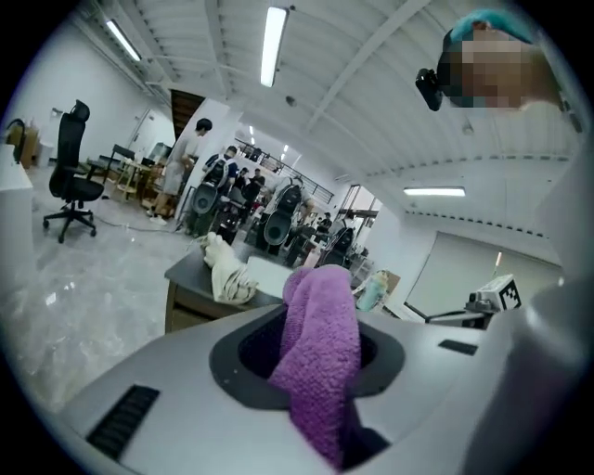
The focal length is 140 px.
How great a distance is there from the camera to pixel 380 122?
62.09 inches

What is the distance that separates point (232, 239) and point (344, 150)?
312.1 cm

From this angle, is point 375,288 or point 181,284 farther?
point 375,288

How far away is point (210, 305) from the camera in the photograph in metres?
0.26

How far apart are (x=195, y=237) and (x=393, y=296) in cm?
479.9

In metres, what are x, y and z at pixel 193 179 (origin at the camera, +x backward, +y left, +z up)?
(-2.173, 2.001, 1.067)

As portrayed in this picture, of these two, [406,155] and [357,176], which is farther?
[357,176]

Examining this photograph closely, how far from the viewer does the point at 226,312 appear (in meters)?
0.27

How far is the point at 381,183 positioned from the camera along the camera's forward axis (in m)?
3.10

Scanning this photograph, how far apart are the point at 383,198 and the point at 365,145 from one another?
1811 millimetres

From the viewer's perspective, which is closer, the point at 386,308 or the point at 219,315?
the point at 219,315

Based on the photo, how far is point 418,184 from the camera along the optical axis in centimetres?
226.1

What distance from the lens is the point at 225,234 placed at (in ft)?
1.87

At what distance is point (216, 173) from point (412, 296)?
16.335 ft

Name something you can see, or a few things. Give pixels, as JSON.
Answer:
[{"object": "cloth", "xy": [319, 357]}]

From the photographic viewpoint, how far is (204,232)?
2.20 metres

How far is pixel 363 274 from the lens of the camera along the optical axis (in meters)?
4.29

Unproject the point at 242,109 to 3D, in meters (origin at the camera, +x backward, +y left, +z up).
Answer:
(-2.229, 1.194, 2.649)
